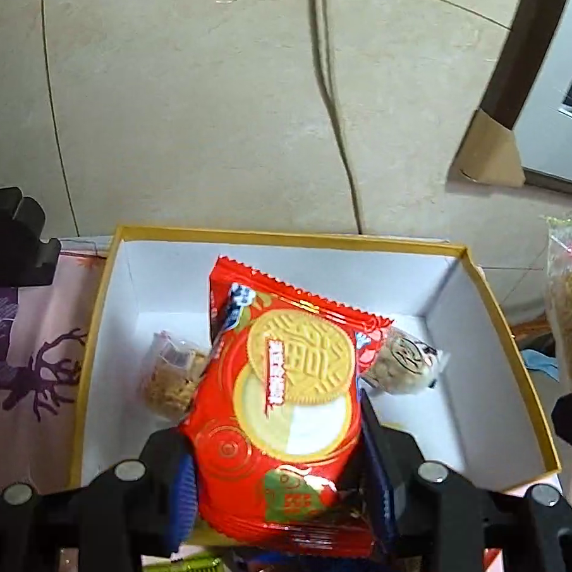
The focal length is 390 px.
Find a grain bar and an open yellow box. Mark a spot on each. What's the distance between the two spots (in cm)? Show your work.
Grain bar: at (170, 381), depth ≈ 31.8 cm
Open yellow box: at (90, 353), depth ≈ 23.0 cm
Offset across the image ≈ 4.6 cm
Depth offset = 31.8 - 23.0 = 8.8 cm
Total distance = sqrt(offset across the image^2 + depth offset^2) = sqrt(4.6^2 + 8.8^2) = 9.9 cm
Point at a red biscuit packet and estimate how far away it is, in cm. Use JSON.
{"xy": [286, 403], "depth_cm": 9.7}
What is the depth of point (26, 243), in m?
0.34
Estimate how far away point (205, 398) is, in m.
0.10
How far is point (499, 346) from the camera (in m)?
0.30
